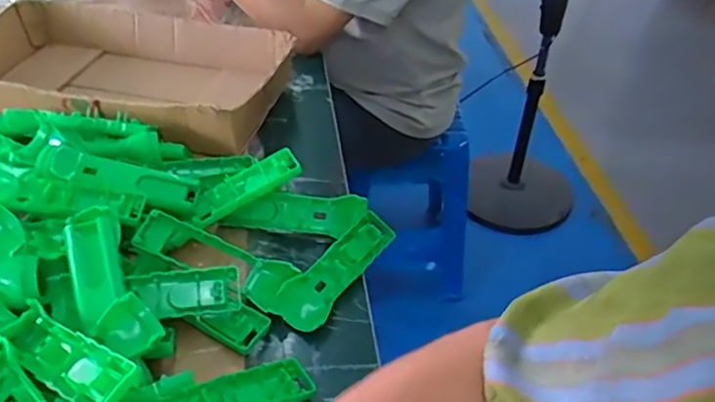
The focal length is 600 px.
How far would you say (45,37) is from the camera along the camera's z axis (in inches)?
37.53

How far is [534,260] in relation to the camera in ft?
5.579

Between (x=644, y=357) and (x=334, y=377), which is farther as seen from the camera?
(x=334, y=377)

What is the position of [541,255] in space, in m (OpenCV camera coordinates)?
(0.526, 0.155, 1.730)

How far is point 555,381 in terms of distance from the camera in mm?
318

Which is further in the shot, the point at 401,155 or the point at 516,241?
the point at 516,241

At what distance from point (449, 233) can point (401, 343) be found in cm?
30.3

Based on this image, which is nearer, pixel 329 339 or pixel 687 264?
pixel 687 264

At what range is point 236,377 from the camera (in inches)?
20.09

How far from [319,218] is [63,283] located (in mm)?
263

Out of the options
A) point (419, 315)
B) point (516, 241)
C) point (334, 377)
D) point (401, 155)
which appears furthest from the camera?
point (516, 241)

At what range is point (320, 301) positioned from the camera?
0.597 metres

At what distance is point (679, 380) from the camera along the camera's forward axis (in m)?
0.240

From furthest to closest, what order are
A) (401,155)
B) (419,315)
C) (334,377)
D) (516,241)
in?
(516,241)
(419,315)
(401,155)
(334,377)

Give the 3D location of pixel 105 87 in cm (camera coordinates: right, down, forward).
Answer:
(-37.9, -17.1, 90.9)

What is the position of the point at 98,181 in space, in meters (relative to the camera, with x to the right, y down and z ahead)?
(-0.268, -0.020, 0.626)

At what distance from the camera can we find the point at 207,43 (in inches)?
35.15

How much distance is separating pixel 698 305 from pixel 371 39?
0.887m

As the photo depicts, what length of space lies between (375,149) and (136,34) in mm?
537

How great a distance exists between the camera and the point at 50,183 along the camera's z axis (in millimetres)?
590

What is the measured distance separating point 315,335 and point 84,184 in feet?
0.942

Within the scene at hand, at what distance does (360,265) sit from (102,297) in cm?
25.2

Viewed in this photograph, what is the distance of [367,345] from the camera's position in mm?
576
